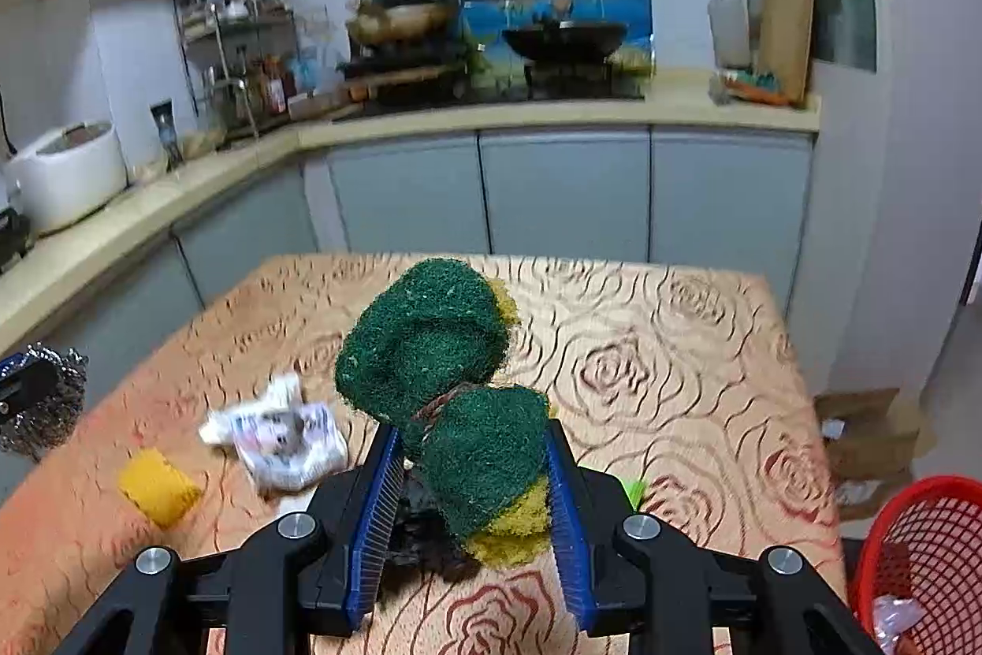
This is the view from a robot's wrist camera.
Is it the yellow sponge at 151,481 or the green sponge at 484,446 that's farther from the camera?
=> The yellow sponge
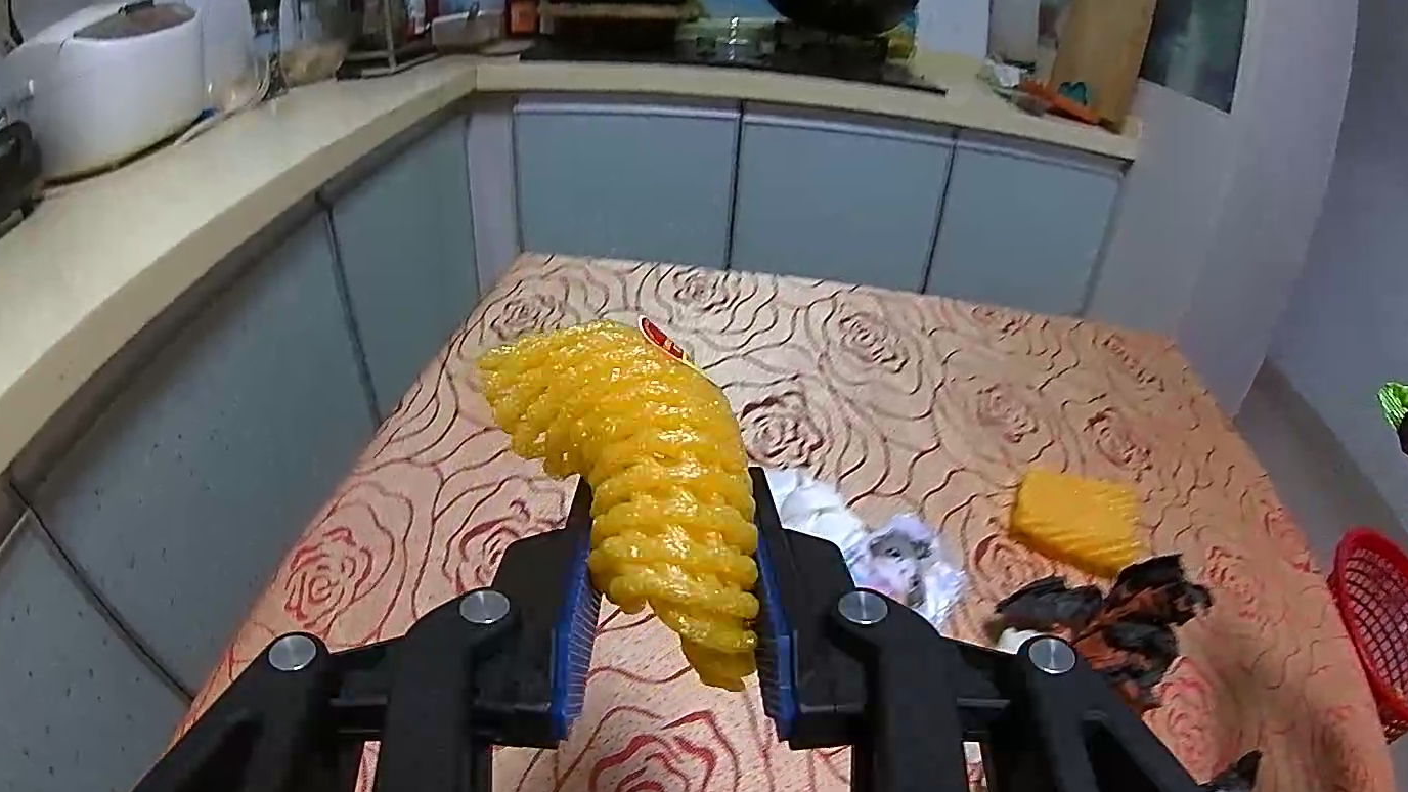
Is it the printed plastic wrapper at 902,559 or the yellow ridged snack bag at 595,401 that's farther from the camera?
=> The printed plastic wrapper
